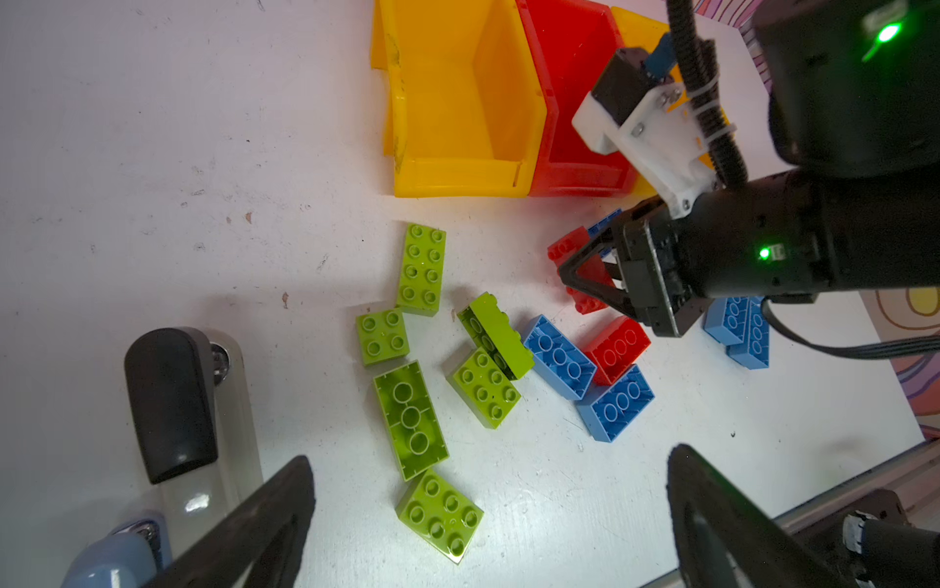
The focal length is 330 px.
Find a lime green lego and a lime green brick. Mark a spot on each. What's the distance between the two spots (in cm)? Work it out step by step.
Lime green lego: at (435, 511), depth ≈ 21.0 cm
Lime green brick: at (422, 264), depth ≈ 25.4 cm
Gap across the image ≈ 15.1 cm
Depth gap = 25.4 - 21.0 = 4.4 cm
Distance = √(gap across the image² + depth gap²) = √(15.1² + 4.4²) = 15.7 cm
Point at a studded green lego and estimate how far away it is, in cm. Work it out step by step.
Location: (484, 321)
Edges: (472, 301), (522, 376)
Span in the image = √((522 - 472)² + (376 - 301)²) = 90 px
Actual span ≈ 6.3 cm
Distance = focal length · actual span / span in the image = 330 · 6.3 / 90 = 23.1 cm
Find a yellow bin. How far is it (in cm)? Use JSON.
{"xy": [465, 123], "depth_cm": 32.9}
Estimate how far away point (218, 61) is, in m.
0.264
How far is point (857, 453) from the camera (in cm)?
39.7
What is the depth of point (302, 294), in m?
0.237
